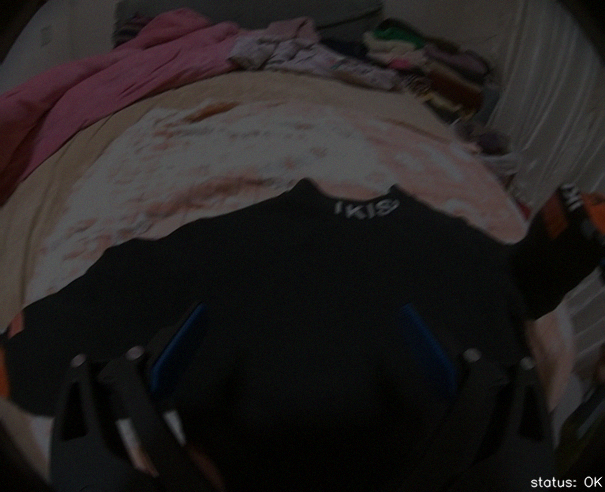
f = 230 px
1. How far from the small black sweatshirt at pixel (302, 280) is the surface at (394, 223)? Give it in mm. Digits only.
140
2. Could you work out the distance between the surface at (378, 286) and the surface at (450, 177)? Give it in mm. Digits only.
354
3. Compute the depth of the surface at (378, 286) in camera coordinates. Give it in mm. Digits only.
206
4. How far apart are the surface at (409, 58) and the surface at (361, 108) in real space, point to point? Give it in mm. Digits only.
1137
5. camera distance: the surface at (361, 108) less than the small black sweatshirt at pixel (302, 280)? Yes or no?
no
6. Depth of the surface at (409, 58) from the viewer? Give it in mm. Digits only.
1063
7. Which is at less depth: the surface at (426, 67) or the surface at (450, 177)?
surface at (450, 177)
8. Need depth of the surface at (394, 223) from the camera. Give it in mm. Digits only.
264
